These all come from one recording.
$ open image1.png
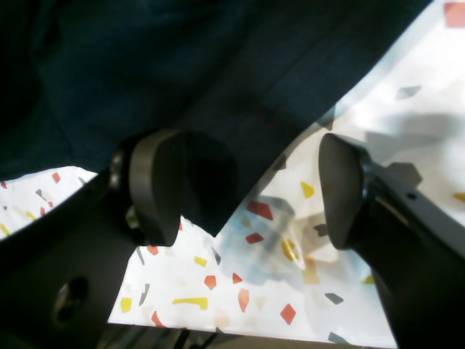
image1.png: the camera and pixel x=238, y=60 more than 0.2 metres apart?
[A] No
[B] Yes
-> A
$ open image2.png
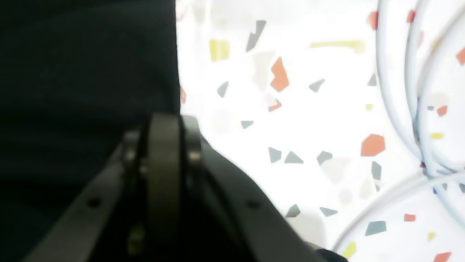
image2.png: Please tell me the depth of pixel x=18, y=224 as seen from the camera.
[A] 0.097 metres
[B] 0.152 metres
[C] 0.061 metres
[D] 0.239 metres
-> B
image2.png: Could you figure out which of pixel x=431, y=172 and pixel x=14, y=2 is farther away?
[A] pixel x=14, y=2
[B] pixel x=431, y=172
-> B
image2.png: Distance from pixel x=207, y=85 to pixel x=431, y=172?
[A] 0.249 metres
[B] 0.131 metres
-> B
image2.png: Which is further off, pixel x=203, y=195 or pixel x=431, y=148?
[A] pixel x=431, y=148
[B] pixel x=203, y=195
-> A
